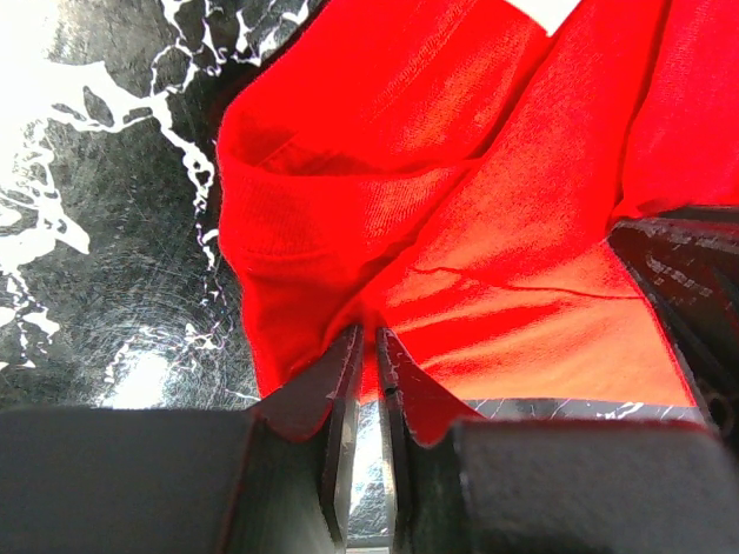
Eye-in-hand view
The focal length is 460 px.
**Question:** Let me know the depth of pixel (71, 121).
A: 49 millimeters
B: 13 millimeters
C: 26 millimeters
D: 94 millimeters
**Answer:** D: 94 millimeters

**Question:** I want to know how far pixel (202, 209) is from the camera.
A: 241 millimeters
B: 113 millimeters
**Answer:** B: 113 millimeters

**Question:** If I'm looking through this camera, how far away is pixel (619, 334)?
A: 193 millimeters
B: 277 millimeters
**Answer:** A: 193 millimeters

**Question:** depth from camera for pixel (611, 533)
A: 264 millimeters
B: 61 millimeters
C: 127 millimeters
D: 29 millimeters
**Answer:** D: 29 millimeters

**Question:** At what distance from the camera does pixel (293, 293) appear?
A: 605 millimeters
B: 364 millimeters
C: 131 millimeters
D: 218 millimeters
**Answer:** C: 131 millimeters

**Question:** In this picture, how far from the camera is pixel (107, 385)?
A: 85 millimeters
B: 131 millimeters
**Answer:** B: 131 millimeters

